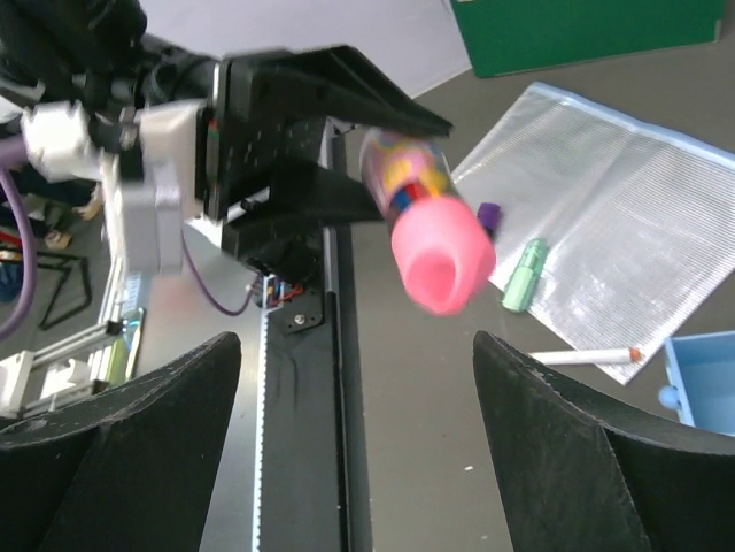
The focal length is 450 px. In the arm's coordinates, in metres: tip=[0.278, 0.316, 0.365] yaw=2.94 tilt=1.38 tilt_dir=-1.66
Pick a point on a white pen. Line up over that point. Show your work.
White pen: at (605, 355)
Where the gripper would land: (542, 452)
Error right in the image ≈ 0.072 m
Error up in the image ≈ 0.080 m
Image right, in the arm's axes = (cos(yaw), sin(yaw)) = (cos(2.94), sin(2.94)) = (-0.980, 0.200)
Image up, in the arm's axes = (-sin(yaw), cos(yaw)) = (-0.200, -0.980)
Move = error right * image right + error up * image up = 0.072 * (-0.980, 0.200) + 0.080 * (-0.200, -0.980) = (-0.087, -0.064) m
New position = tip + move = (0.278, 0.316) + (-0.087, -0.064) = (0.191, 0.252) m
Length of the move = sqrt((-0.087)^2 + (-0.064)^2) = 0.108 m
Already lined up (within 0.02 m)? 0.108 >= 0.02, so no
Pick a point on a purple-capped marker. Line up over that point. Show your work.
Purple-capped marker: at (488, 213)
Where the gripper would land: (542, 452)
Error right in the image ≈ -0.015 m
Error up in the image ≈ 0.268 m
Image right, in the arm's axes = (cos(yaw), sin(yaw)) = (cos(2.94), sin(2.94)) = (-0.980, 0.200)
Image up, in the arm's axes = (-sin(yaw), cos(yaw)) = (-0.200, -0.980)
Move = error right * image right + error up * image up = -0.015 * (-0.980, 0.200) + 0.268 * (-0.200, -0.980) = (-0.039, -0.266) m
New position = tip + move = (0.278, 0.316) + (-0.039, -0.266) = (0.239, 0.050) m
Length of the move = sqrt((-0.039)^2 + (-0.266)^2) = 0.269 m
Already lined up (within 0.02 m)? 0.269 >= 0.02, so no
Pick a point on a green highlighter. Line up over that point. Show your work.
Green highlighter: at (519, 292)
Where the gripper would land: (542, 452)
Error right in the image ≈ 0.005 m, ignoring height (the point only appears left of the landing spot because of the viewpoint)
Error up in the image ≈ 0.159 m
Image right, in the arm's axes = (cos(yaw), sin(yaw)) = (cos(2.94), sin(2.94)) = (-0.980, 0.200)
Image up, in the arm's axes = (-sin(yaw), cos(yaw)) = (-0.200, -0.980)
Move = error right * image right + error up * image up = 0.005 * (-0.980, 0.200) + 0.159 * (-0.200, -0.980) = (-0.037, -0.155) m
New position = tip + move = (0.278, 0.316) + (-0.037, -0.155) = (0.241, 0.161) m
Length of the move = sqrt((-0.037)^2 + (-0.155)^2) = 0.159 m
Already lined up (within 0.02 m)? 0.159 >= 0.02, so no
